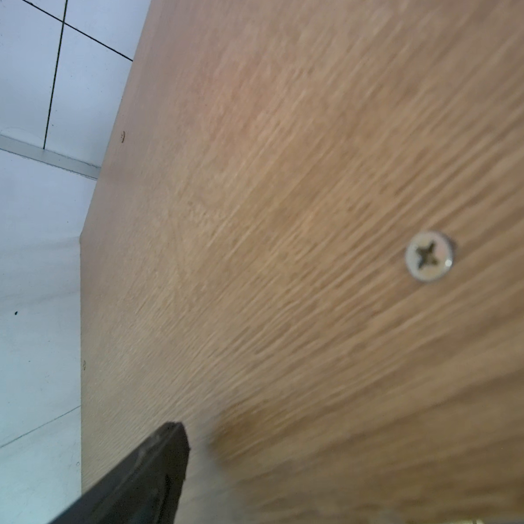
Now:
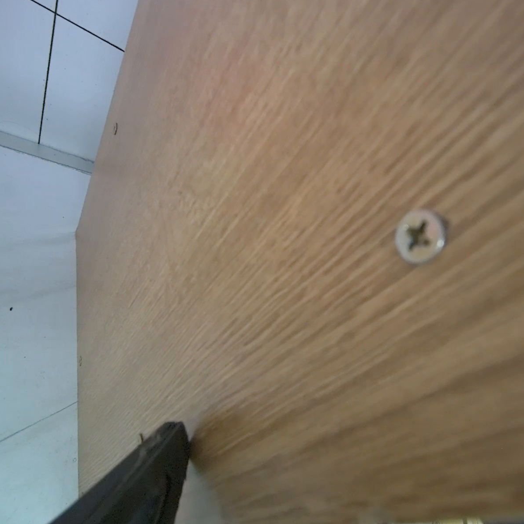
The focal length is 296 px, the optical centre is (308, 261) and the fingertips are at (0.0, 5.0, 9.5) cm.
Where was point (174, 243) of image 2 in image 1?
[184, 252]
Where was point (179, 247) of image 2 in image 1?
[189, 256]
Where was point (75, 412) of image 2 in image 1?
[78, 416]
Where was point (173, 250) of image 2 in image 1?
[183, 259]
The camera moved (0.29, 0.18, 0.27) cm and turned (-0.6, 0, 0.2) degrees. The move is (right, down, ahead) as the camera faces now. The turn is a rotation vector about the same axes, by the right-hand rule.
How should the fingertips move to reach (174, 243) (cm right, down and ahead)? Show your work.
In image 1: (184, 252)
Lens distortion: small
With the camera's turn undone = (184, 252) rotated by (0.6, 0, -0.2) degrees = (184, 249)
Disparity in x = 184 - 174 = 10 px
Pixels from centre = 184 - 308 = -124 px
Depth = (focal length · move right - pixels from centre · move ahead) / disparity = (296 · 0.29 - (-124) · 0.27) / 10 = (85.84 - (-33.48)) / 10 = 119.32 / 10 = 11.9 cm
Right of the camera = (x - centre x) · depth / focal length = (174 - 308) · 11.9 / 296 = -5.4 cm
Down from the camera = (y - centre y) · depth / focal length = (243 - 261) · 11.9 / 296 = -0.7 cm
From the fingertips = (right, down, depth) - fingertips = (-5.4, -0.7, 11.9) - (0.0, 5.0, 9.5) = (-5.4, -5.7, 2.4) cm
Would closing now pinch that exact spot? no
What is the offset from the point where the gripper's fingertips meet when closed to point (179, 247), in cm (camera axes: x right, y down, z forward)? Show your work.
In image 1: (189, 256)
Lens distortion: small
With the camera's turn undone = (189, 256) rotated by (0.6, 0, -0.2) degrees = (189, 253)
Disparity in x = 189 - 179 = 10 px
Pixels from centre = 189 - 308 = -119 px
Depth = (focal length · move right - pixels from centre · move ahead) / disparity = (296 · 0.29 - (-119) · 0.27) / 10 = (85.84 - (-32.13)) / 10 = 117.97 / 10 = 11.8 cm
Right of the camera = (x - centre x) · depth / focal length = (179 - 308) · 11.8 / 296 = -5.1 cm
Down from the camera = (y - centre y) · depth / focal length = (247 - 261) · 11.8 / 296 = -0.6 cm
From the fingertips = (right, down, depth) - fingertips = (-5.1, -0.6, 11.8) - (0.0, 5.0, 9.5) = (-5.1, -5.6, 2.3) cm
Would closing now pinch that exact spot? no
